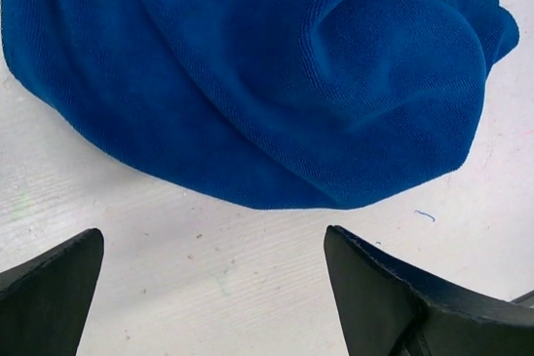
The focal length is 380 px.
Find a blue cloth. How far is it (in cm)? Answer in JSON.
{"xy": [258, 68], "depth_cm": 19.2}
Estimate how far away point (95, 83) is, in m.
0.188
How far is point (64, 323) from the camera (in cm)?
11.2
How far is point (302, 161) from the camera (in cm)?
20.6
